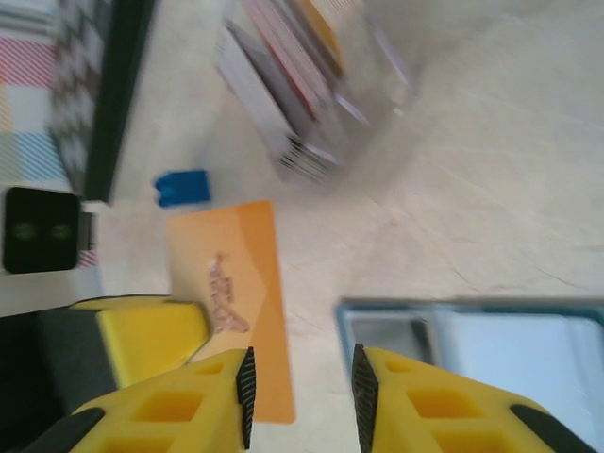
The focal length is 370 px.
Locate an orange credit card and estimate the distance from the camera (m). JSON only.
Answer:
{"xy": [237, 302], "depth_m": 0.148}

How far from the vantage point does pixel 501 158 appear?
17.4cm

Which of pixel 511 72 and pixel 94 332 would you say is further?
pixel 511 72

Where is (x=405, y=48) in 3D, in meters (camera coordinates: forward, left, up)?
(0.199, -0.058, 0.097)

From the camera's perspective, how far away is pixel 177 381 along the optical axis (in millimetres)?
72

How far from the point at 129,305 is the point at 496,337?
0.580 feet

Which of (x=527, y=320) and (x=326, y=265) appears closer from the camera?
(x=527, y=320)

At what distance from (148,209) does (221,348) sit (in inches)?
14.47

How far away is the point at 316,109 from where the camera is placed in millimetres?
175

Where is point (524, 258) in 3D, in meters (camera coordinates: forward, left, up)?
(0.174, -0.107, -0.014)

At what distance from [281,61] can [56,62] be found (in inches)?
19.58

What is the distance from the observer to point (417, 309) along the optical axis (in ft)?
0.719

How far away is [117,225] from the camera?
56.6cm

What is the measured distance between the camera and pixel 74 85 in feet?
1.577

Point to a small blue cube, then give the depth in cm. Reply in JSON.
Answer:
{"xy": [181, 187], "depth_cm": 34.1}

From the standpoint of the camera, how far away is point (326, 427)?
295 millimetres

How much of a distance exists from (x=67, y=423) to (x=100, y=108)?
463 millimetres

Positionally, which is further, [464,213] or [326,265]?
[326,265]

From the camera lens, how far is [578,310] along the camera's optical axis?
162 mm
